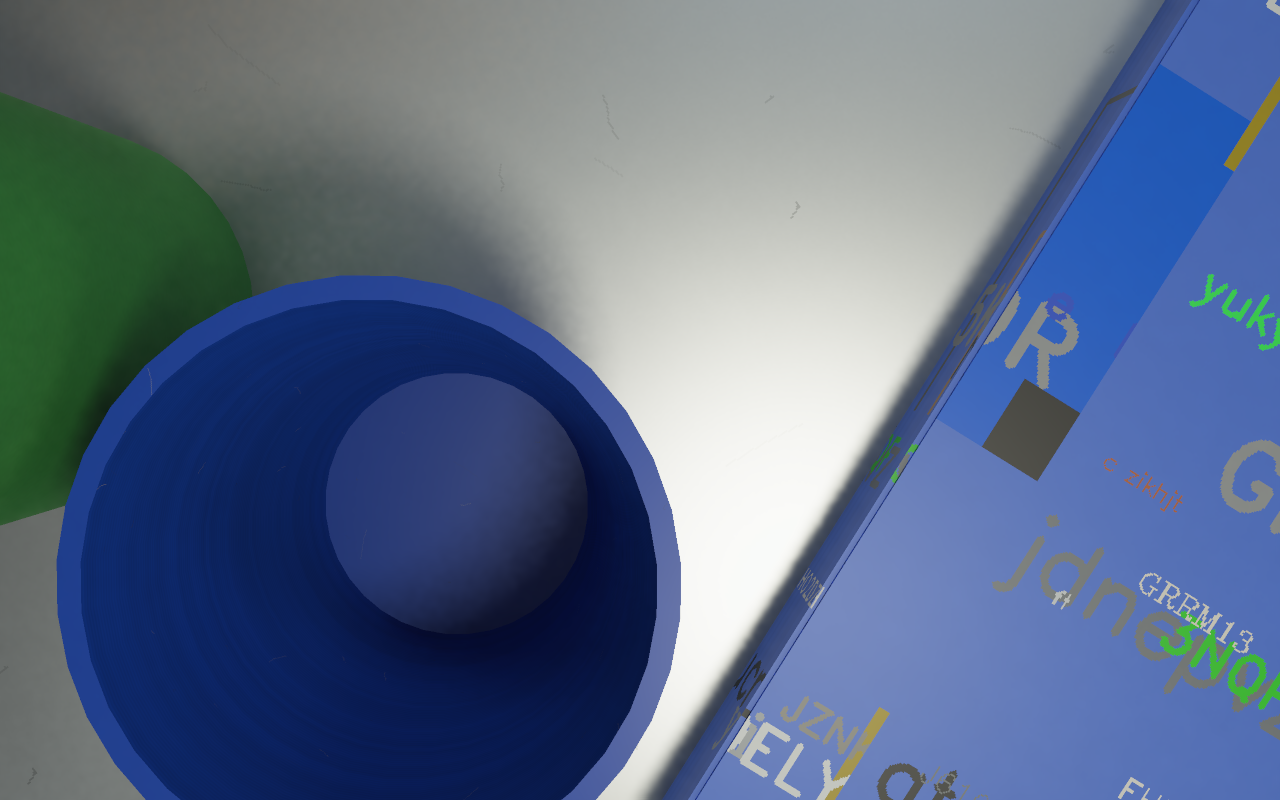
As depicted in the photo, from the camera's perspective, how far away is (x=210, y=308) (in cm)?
22.9

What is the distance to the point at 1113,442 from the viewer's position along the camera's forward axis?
0.773 ft

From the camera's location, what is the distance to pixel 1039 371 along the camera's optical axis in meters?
0.235

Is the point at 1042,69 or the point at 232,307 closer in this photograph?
the point at 232,307

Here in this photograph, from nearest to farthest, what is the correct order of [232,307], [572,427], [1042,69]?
1. [232,307]
2. [572,427]
3. [1042,69]

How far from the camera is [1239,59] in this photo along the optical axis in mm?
232

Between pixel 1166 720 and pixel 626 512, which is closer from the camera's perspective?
pixel 626 512

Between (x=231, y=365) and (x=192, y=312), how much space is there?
0.044m

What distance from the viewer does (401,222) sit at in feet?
0.833

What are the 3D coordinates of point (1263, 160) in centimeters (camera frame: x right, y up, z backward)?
(10.6, 4.1, -23.3)

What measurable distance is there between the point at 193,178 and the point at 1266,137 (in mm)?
191

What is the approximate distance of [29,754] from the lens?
0.849ft

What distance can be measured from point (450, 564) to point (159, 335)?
0.073 meters

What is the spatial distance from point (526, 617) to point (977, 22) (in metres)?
0.138

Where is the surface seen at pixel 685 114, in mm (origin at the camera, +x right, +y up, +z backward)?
(8, 53, -253)

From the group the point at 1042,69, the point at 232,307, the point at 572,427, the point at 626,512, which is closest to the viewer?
the point at 232,307

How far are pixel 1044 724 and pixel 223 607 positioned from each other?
0.139 metres

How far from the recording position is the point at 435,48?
0.252 m

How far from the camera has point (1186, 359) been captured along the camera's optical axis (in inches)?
9.25

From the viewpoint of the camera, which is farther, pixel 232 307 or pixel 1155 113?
pixel 1155 113

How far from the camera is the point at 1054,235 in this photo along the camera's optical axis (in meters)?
0.234

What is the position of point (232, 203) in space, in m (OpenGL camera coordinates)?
(-0.076, 0.036, -0.254)

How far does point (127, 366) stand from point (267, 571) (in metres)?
0.046
